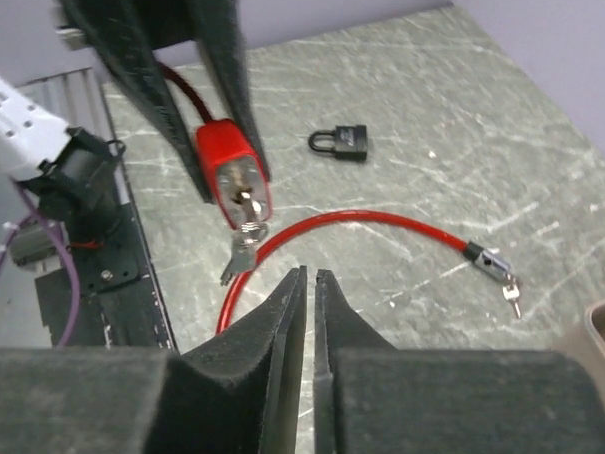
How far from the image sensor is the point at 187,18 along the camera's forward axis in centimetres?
18.3

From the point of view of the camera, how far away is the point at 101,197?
1.666 ft

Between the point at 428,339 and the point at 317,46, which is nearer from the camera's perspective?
the point at 428,339

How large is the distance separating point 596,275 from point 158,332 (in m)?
0.573

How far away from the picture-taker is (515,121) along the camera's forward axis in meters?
0.707

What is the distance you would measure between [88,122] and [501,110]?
666 mm

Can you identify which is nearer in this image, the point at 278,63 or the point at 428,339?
the point at 428,339

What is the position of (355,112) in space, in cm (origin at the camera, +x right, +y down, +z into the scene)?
(8.7, -18.6, 70.1)

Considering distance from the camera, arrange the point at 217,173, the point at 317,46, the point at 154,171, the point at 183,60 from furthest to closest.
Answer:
the point at 317,46 → the point at 183,60 → the point at 154,171 → the point at 217,173

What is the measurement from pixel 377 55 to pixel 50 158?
1.859ft

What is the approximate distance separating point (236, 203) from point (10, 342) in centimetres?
47.6

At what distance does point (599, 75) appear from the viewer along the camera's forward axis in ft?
2.132

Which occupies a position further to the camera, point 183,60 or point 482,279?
point 183,60

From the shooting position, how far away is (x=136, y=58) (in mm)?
152

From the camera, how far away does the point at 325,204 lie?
0.609 meters

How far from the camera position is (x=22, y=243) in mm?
549

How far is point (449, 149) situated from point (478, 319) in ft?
0.906

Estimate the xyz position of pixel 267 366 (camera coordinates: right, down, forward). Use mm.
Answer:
(-5, 22, 68)

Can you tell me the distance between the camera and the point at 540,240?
1.941ft

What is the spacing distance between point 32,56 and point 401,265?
25.14 inches

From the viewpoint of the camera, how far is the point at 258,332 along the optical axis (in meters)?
0.089

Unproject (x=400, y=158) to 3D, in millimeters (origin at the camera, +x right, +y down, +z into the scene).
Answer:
(151, -105, 657)

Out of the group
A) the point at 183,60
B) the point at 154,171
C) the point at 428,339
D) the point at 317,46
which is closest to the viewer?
the point at 428,339
